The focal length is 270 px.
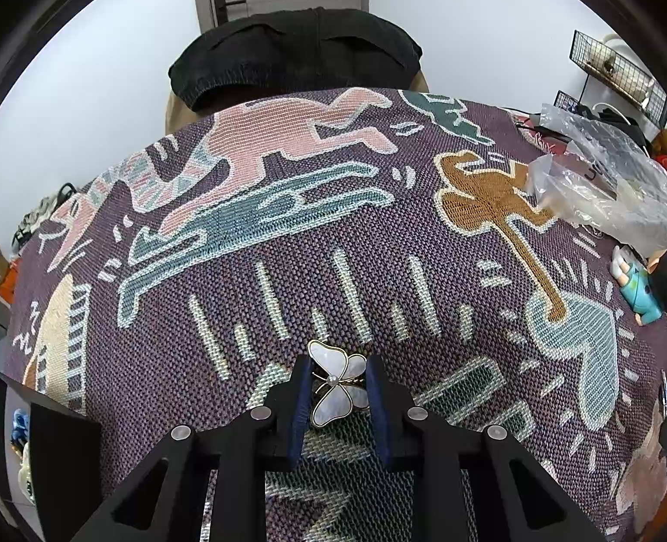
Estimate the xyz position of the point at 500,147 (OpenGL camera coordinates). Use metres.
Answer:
(0.208, 0.161, -0.261)

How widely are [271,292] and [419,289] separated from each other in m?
0.087

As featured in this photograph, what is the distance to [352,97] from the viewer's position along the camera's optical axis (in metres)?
0.265

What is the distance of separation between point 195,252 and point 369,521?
0.195m

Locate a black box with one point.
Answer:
(52, 461)

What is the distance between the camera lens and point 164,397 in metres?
0.116

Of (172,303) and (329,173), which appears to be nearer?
(172,303)

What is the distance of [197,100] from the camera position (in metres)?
0.332

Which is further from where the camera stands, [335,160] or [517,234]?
[335,160]

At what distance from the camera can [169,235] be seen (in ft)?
0.610

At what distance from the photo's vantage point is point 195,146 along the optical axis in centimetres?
23.8

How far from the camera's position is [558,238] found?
17.6 centimetres

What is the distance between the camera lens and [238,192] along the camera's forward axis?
20.8cm

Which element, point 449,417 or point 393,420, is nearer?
point 393,420

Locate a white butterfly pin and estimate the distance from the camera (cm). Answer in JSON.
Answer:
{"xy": [336, 383], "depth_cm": 11.5}

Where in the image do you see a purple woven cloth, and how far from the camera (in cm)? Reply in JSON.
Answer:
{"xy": [291, 252], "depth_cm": 16.9}

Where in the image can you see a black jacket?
(295, 52)

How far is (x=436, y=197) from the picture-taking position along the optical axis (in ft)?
0.641

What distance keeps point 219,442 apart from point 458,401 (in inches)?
4.38

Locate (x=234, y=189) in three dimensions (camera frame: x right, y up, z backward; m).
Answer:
(-0.085, 0.071, -0.211)

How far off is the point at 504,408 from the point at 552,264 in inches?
4.93
